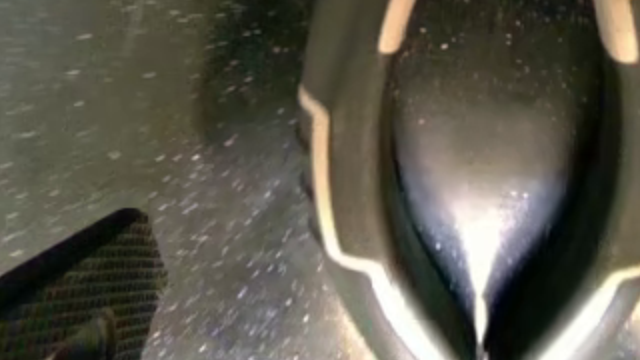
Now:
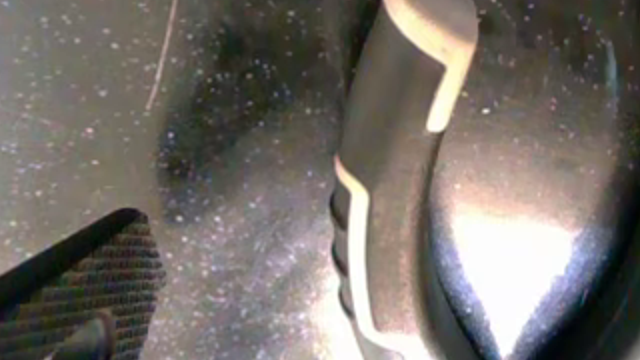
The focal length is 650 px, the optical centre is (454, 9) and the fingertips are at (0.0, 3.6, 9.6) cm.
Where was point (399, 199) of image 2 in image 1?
[357, 119]
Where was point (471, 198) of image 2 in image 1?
[435, 132]
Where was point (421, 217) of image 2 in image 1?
[380, 139]
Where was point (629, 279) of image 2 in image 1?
[585, 206]
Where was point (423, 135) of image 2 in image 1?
[375, 56]
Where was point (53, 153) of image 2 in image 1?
[40, 94]
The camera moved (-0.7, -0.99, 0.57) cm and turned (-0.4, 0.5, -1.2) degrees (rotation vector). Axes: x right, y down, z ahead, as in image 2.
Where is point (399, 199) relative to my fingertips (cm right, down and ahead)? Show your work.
Same point in image 1: (357, 119)
Lens distortion: small
Corrected for the turn = (357, 119) rotated by (0.4, -0.5, 1.2) degrees = (349, 112)
Shift in y = 112 - 199 = -87 px
Pixels from centre = 112 - 9 = 103 px
Depth = (focal length * move down - pixels from centre * move ahead) / shift = (650 * (-0.99) - 103 * 0.57) / (-87) = (-643.5 - 58.71) / (-87) = -702.21 / (-87) = 8.1 cm
Right of the camera = (x - centre x) * depth / focal length = (399 - 454) * 8.1 / 650 = -0.7 cm
Down from the camera = (y - centre y) * depth / focal length = (199 - 9) * 8.1 / 650 = 2.4 cm
From the fingertips = (right, down, depth) - fingertips = (-0.7, 2.4, 8.1) - (0.0, 3.6, 9.6) = (-0.7, -1.2, -1.5) cm
Between the fingers? no
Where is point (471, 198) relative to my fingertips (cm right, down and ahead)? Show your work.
Same point in image 1: (435, 132)
Lens distortion: small
Corrected for the turn = (435, 132) rotated by (0.4, -0.5, 1.2) degrees = (427, 127)
Shift in y = 127 - 198 = -71 px
Pixels from centre = 127 - 9 = 118 px
Depth = (focal length * move down - pixels from centre * move ahead) / shift = (650 * (-0.99) - 118 * 0.57) / (-71) = (-643.5 - 67.26) / (-71) = -710.76 / (-71) = 10.0 cm
Right of the camera = (x - centre x) * depth / focal length = (471 - 454) * 10.0 / 650 = 0.3 cm
Down from the camera = (y - centre y) * depth / focal length = (198 - 9) * 10.0 / 650 = 2.9 cm
From the fingertips = (right, down, depth) - fingertips = (0.3, 2.9, 10.0) - (0.0, 3.6, 9.6) = (0.3, -0.7, 0.4) cm
Between the fingers? maybe
